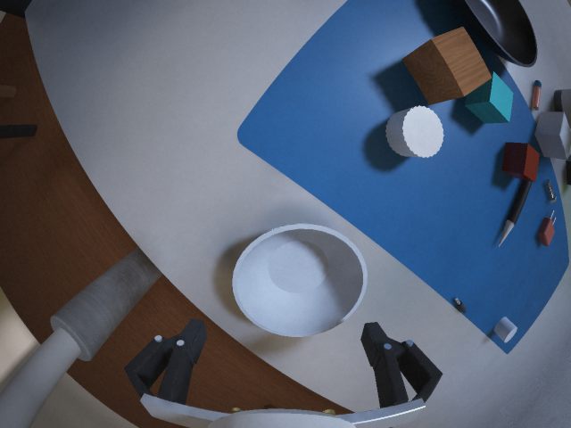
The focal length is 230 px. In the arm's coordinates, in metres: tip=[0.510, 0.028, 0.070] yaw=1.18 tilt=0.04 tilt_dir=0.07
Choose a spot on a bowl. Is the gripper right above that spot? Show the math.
Bowl: at (300, 280)
Going straight down, the gripper lands at: (283, 298)
Error right in the image ≈ 0.012 m
Error up in the image ≈ 0.016 m
Image right, in the arm's axes = (cos(yaw), sin(yaw)) = (cos(1.18), sin(1.18)) = (0.381, 0.925)
Image up, in the arm's axes = (-sin(yaw), cos(yaw)) = (-0.925, 0.381)
Move = error right × image right + error up × image up = 0.012 × (0.381, 0.925) + 0.016 × (-0.925, 0.381) = (-0.010, 0.017) m
New position = tip + move = (0.510, 0.028) + (-0.010, 0.017) = (0.500, 0.045) m
Distance to move = √((-0.010)² + 0.017²) = 0.01972 m
Lined up (within 0.02 m)? 0.01972 < 0.02, so yes
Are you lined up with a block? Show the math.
Block: at (491, 101)
Going straight down, the gripper lands at: (283, 298)
Error right in the image ≈ 0.156 m
Error up in the image ≈ 0.169 m
Image right, in the arm's axes = (cos(yaw), sin(yaw)) = (cos(1.18), sin(1.18)) = (0.381, 0.925)
Image up, in the arm's axes = (-sin(yaw), cos(yaw)) = (-0.925, 0.381)
Move = error right × image right + error up × image up = 0.156 × (0.381, 0.925) + 0.169 × (-0.925, 0.381) = (-0.097, 0.209) m
New position = tip + move = (0.510, 0.028) + (-0.097, 0.209) = (0.413, 0.237) m
Distance to move = √((-0.097)² + 0.209²) = 0.230 m
Lined up (within 0.02 m)? 0.230 ≥ 0.02, so no
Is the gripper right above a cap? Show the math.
Cap: at (415, 132)
Going straight down, the gripper lands at: (283, 298)
Error right in the image ≈ 0.081 m
Error up in the image ≈ 0.131 m
Image right, in the arm's axes = (cos(yaw), sin(yaw)) = (cos(1.18), sin(1.18)) = (0.381, 0.925)
Image up, in the arm's axes = (-sin(yaw), cos(yaw)) = (-0.925, 0.381)
Move = error right × image right + error up × image up = 0.081 × (0.381, 0.925) + 0.131 × (-0.925, 0.381) = (-0.090, 0.125) m
New position = tip + move = (0.510, 0.028) + (-0.090, 0.125) = (0.420, 0.153) m
Distance to move = √((-0.090)² + 0.125²) = 0.154 m
Lined up (within 0.02 m)? 0.154 ≥ 0.02, so no
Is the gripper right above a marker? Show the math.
Marker: at (516, 209)
Going straight down, the gripper lands at: (283, 298)
Error right in the image ≈ 0.246 m
Error up in the image ≈ 0.080 m
Image right, in the arm's axes = (cos(yaw), sin(yaw)) = (cos(1.18), sin(1.18)) = (0.381, 0.925)
Image up, in the arm's axes = (-sin(yaw), cos(yaw)) = (-0.925, 0.381)
Move = error right × image right + error up × image up = 0.246 × (0.381, 0.925) + 0.080 × (-0.925, 0.381) = (0.020, 0.258) m
New position = tip + move = (0.510, 0.028) + (0.020, 0.258) = (0.530, 0.286) m
Distance to move = √(0.020² + 0.258²) = 0.259 m
Lined up (within 0.02 m)? 0.259 ≥ 0.02, so no
